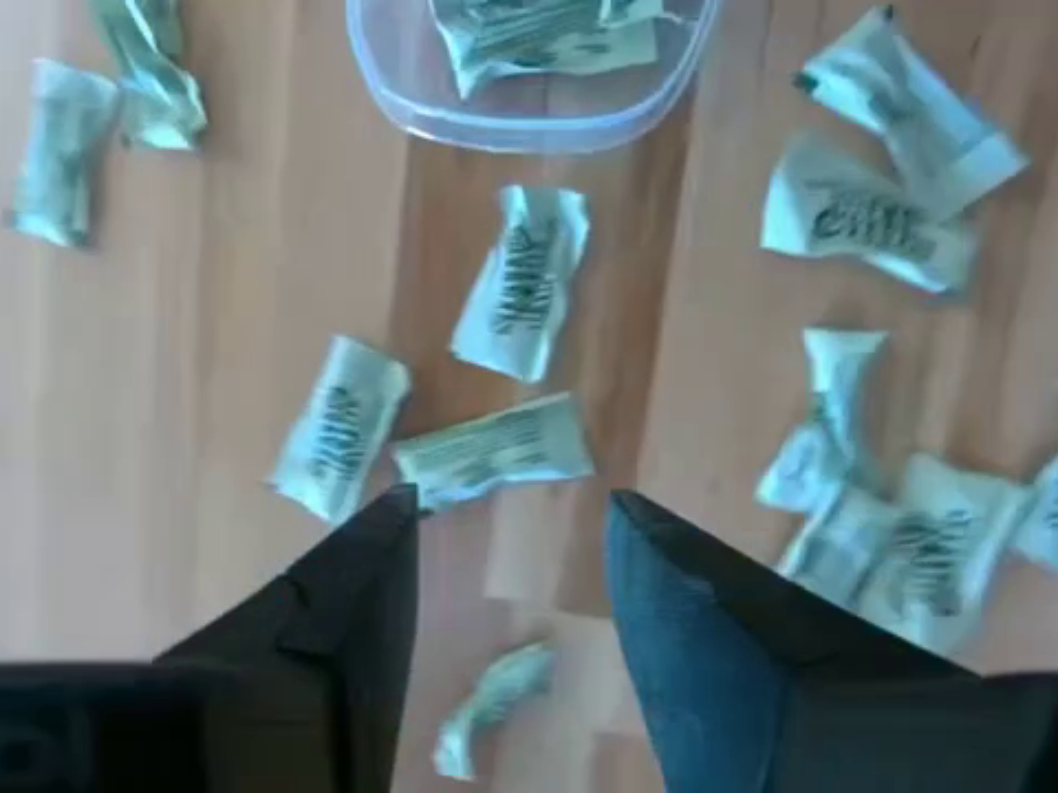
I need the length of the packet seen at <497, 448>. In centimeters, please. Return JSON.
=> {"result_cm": 6.2}
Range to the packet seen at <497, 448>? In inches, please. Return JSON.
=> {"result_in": 9.2}
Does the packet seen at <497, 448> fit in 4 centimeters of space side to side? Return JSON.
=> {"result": true}
